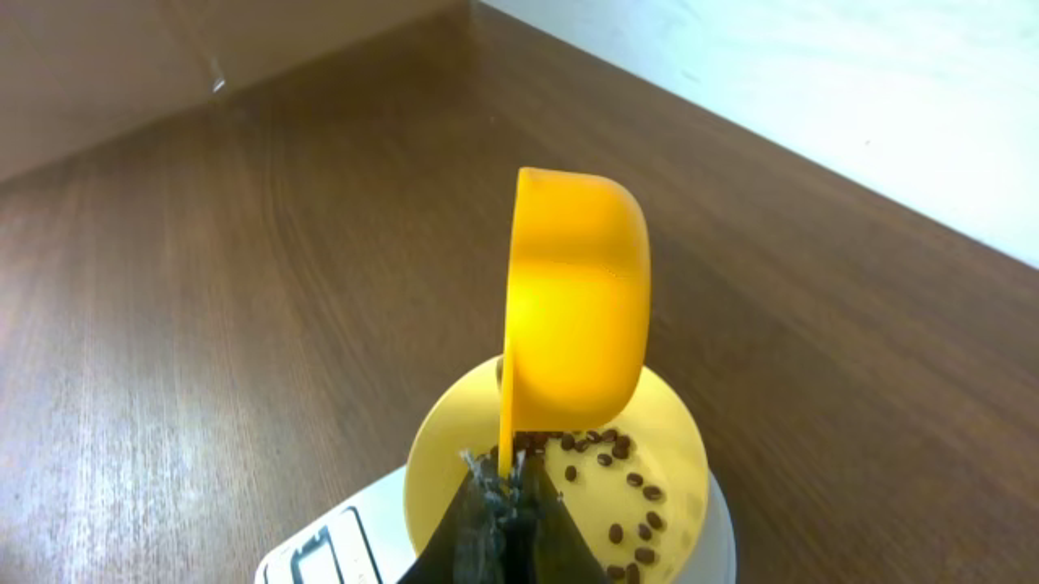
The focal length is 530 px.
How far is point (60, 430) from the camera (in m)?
0.381
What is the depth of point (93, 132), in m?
0.737
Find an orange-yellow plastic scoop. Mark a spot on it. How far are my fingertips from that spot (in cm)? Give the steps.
Where the fingertips would meet: at (514, 484), depth ≈ 9.5 cm
Orange-yellow plastic scoop: at (578, 258), depth ≈ 9.9 cm
Ahead = object depth − fingertip depth = 9.9 − 9.5 = 0.4 cm
Right of the fingertips ≈ 1.2 cm
Down from the fingertips ≈ -4.1 cm
Total distance = √(ahead² + right² + down²) = √(0.4² + 1.2² + (-4.1)²) = 4.3 cm
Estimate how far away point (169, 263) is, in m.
0.504
